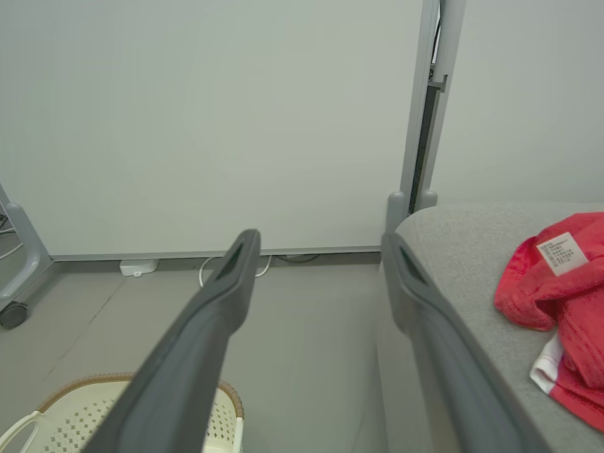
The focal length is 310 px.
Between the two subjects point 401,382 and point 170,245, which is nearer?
point 401,382

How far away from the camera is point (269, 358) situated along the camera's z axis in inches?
25.20

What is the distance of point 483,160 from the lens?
67.1 cm

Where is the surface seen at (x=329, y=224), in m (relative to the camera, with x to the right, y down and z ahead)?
(0.069, -0.004, 0.779)

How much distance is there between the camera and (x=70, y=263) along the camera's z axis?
37.38 inches

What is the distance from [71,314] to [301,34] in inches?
32.62

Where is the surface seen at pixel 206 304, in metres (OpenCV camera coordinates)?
(-0.023, 0.019, 0.076)

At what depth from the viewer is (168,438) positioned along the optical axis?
5.2cm

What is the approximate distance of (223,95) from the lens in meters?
0.62

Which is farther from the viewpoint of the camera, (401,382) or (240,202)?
(240,202)

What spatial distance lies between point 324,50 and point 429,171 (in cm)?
34.7

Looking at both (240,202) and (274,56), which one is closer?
(274,56)

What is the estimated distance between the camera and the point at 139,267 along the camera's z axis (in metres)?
0.88

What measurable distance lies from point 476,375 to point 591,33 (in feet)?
2.59

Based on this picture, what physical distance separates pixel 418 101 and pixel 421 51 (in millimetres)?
92

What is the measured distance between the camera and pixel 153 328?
0.72 m

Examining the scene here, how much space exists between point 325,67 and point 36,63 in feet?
1.83

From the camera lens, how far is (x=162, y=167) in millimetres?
705

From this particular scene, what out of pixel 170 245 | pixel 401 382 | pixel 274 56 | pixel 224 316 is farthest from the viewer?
pixel 170 245

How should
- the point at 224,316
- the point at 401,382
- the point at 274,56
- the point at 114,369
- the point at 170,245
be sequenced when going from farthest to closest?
the point at 170,245 > the point at 114,369 > the point at 274,56 > the point at 401,382 > the point at 224,316

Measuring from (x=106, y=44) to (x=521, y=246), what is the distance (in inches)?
29.39

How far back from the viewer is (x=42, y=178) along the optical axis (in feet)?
2.39

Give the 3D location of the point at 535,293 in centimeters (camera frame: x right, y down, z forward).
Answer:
(19.1, 5.5, 23.7)
